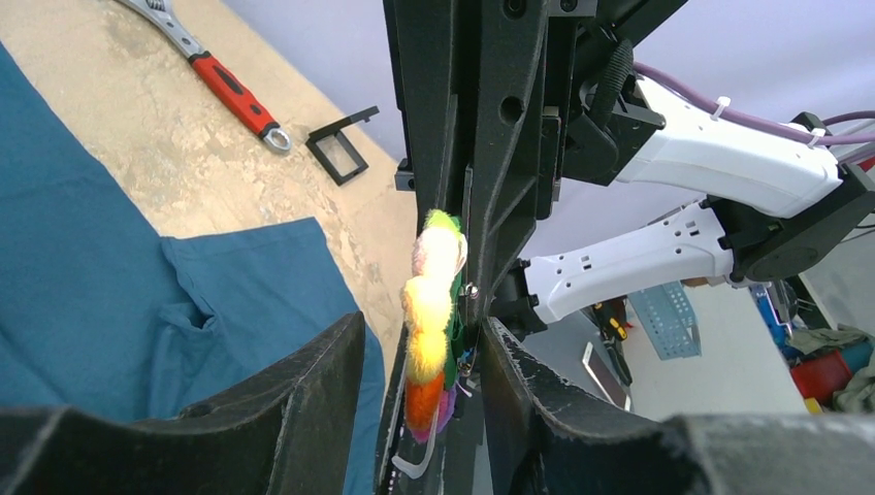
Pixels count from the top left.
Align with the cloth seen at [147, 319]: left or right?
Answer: Left.
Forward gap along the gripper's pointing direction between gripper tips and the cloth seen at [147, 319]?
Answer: Estimated 104 mm.
